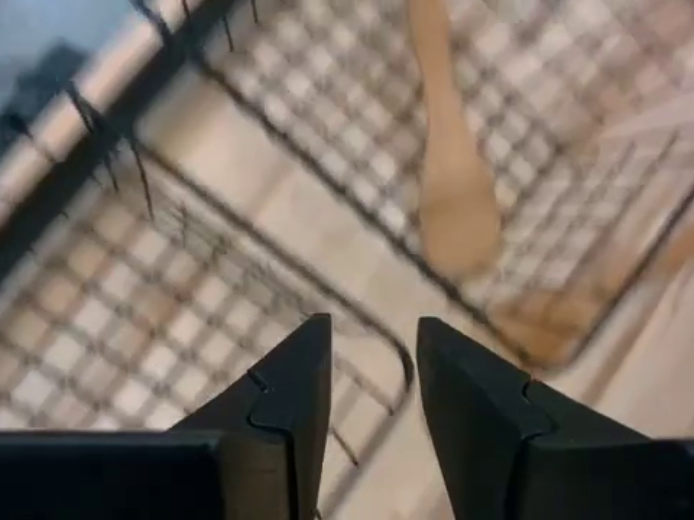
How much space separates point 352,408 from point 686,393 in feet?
0.982

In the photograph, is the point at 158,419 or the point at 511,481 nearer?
the point at 511,481

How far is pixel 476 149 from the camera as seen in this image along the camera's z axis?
32.9cm

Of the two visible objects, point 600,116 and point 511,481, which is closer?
point 511,481

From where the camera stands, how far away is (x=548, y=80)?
378mm

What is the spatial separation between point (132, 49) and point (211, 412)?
0.976 feet

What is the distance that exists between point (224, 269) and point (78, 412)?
12.9 cm

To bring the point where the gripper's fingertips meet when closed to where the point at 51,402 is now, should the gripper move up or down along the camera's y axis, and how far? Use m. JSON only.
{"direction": "down", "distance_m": 0.070}

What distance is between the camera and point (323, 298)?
0.332 metres

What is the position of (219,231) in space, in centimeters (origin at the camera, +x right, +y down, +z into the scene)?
(-8.7, -1.9, 31.4)

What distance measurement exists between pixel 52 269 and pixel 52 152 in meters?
0.073

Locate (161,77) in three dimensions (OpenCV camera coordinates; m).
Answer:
(-0.119, -0.117, 0.297)

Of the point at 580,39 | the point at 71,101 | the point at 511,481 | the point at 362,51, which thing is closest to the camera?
the point at 511,481

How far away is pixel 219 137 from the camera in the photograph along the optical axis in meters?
0.315

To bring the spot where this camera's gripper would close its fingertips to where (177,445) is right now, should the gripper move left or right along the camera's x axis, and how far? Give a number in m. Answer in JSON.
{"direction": "left", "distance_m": 0.021}

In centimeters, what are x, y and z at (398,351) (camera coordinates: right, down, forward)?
(3.7, 6.7, 34.4)

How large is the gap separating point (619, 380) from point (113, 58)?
44.8cm

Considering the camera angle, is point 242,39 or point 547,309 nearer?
point 242,39

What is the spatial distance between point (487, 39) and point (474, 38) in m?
0.011

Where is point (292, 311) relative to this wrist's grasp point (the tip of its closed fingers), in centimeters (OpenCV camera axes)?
(-4.6, 1.6, 21.6)

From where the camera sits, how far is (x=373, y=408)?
13.35 inches

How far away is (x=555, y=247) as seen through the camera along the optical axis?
37.8cm

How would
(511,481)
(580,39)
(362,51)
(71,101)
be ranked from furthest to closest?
(580,39), (362,51), (71,101), (511,481)

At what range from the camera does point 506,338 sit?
14.38 inches

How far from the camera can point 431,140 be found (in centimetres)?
31.8

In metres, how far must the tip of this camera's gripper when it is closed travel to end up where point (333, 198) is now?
0.234

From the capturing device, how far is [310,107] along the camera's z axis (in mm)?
331
